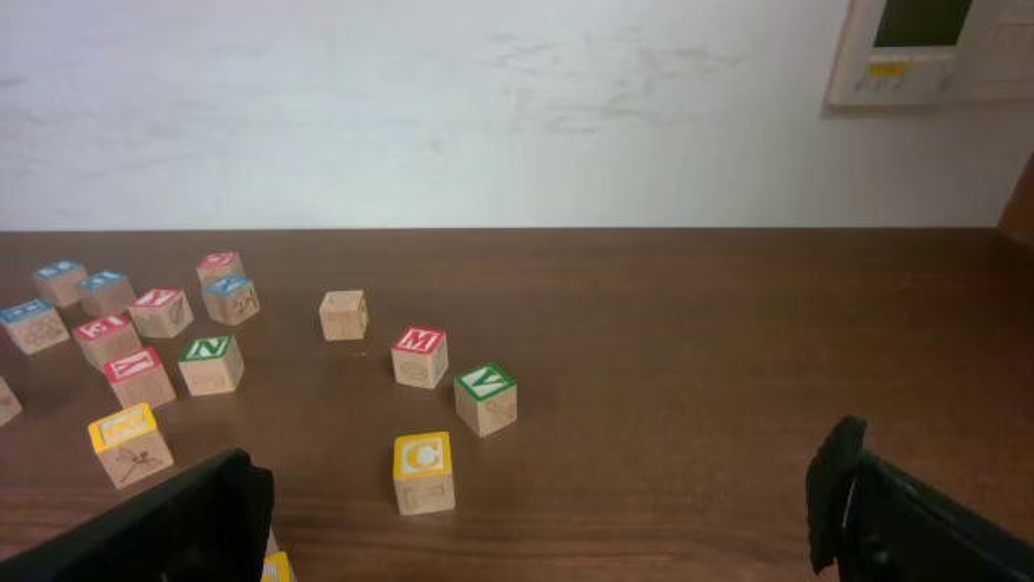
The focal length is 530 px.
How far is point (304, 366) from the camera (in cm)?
40.2
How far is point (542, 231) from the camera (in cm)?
62.2
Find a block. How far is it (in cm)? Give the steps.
Position in the image: (425, 492)
Endpoints: (419, 436), (427, 511)
Span in the image = √((427 − 419)² + (511 − 436)²) = 75 px
Real span ≈ 4.0 cm
Distance from the camera = focal length × real span / span in the image = 530 × 4.0 / 75 = 28.3 cm
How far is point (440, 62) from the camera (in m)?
0.54
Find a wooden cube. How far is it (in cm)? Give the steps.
Position in the image: (131, 450)
Endpoints: (116, 414), (144, 478)
Span in the image = √((144 − 116)² + (478 − 414)²) = 70 px
Real span ≈ 4.1 cm
Distance from the camera = focal length × real span / span in the image = 530 × 4.1 / 70 = 31.0 cm
